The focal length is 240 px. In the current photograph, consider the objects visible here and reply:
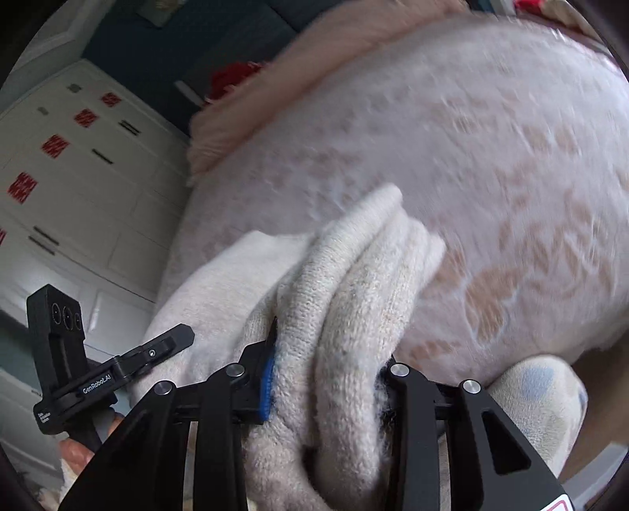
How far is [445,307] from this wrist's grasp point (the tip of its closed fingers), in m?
0.162

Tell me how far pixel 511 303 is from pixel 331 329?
0.203 metres

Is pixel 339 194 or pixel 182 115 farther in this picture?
pixel 182 115

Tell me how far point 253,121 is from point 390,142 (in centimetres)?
78.4

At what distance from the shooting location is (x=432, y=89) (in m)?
0.383

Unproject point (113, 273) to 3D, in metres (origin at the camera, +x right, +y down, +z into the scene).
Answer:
(-1.122, 0.050, 1.032)

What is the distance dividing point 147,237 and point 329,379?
1.621 meters

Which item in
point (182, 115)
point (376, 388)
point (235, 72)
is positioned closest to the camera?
point (376, 388)

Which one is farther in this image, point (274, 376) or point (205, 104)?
point (205, 104)

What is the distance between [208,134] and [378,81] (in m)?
0.840

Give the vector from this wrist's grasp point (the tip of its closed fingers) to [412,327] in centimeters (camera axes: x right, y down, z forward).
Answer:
(10.1, 2.9, 10.6)

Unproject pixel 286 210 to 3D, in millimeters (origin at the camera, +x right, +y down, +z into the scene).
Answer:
(-53, -104, 462)

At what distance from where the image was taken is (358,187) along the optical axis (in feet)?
1.207

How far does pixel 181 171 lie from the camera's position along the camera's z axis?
1.681m

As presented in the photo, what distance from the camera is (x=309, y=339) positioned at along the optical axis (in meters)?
0.093

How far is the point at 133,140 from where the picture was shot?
1.323 meters

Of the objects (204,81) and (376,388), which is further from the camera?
(204,81)

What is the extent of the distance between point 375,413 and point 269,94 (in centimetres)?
110.9

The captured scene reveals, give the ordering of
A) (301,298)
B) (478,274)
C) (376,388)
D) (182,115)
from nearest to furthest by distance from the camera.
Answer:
(376,388) < (301,298) < (478,274) < (182,115)

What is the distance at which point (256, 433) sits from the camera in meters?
0.069

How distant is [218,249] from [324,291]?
0.536m

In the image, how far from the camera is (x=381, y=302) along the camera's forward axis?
9.7 cm

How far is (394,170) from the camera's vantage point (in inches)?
13.33

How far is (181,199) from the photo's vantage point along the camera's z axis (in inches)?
63.55

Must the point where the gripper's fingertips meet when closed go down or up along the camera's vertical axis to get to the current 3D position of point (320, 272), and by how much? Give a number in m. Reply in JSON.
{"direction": "up", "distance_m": 0.033}

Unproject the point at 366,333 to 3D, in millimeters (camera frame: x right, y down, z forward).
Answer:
(19, 25, 86)

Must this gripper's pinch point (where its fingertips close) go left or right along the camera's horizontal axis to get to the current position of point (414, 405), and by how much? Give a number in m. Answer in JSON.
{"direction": "right", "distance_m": 0.029}
